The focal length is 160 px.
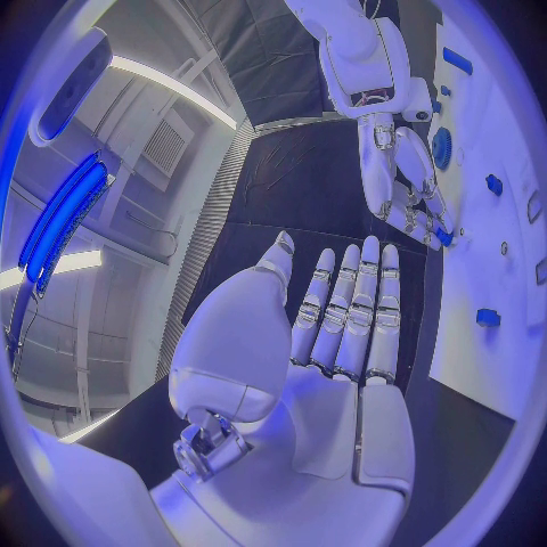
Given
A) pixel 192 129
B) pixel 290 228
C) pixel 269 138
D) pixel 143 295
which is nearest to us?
pixel 290 228

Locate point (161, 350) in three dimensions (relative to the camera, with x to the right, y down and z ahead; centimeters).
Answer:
(-132.0, 70.2, 140.2)

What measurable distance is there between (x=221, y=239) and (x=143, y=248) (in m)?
1.35

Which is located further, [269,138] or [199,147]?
[199,147]

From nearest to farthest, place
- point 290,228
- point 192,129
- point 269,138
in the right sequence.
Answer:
point 290,228 → point 269,138 → point 192,129

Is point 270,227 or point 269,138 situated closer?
point 270,227

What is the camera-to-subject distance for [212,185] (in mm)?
1616

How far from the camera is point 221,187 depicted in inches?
58.01

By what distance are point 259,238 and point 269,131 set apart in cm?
95.0

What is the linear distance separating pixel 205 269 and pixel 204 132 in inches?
84.13

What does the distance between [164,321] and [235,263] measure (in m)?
1.18

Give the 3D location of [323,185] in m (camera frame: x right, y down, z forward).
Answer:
(0.276, -0.422, 0.834)

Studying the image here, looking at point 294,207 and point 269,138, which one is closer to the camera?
point 294,207

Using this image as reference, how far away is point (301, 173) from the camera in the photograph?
36.92 inches

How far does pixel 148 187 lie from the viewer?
5.400 ft

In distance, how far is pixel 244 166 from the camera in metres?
1.33

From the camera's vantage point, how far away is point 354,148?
768 mm

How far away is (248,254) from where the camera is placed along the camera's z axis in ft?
3.36

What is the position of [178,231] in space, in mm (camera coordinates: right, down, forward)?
(-1310, -451, 1796)

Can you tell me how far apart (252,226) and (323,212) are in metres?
0.51

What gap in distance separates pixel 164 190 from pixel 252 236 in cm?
196.3

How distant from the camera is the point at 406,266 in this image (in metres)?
0.54

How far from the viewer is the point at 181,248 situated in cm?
164.8
